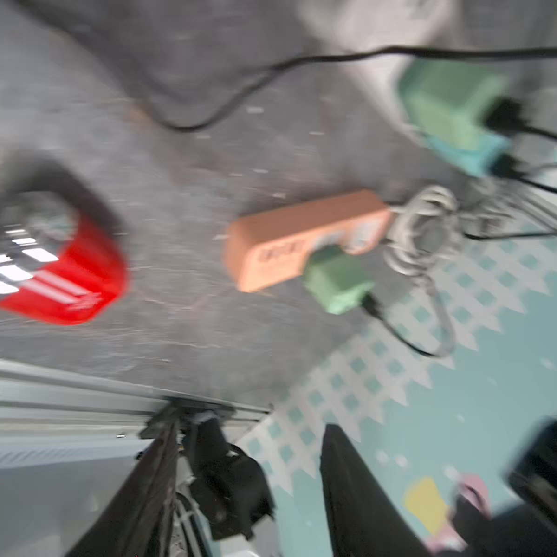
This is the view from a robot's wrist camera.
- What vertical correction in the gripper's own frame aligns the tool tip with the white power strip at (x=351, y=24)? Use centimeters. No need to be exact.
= up 12
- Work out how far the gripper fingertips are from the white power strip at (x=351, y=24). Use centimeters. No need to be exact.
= 17
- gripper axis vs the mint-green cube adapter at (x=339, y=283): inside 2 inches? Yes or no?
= No.
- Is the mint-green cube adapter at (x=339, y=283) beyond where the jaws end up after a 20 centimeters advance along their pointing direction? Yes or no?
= No.
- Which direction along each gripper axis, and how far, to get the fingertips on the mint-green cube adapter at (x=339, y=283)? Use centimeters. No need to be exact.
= right 7; down 3; forward 15
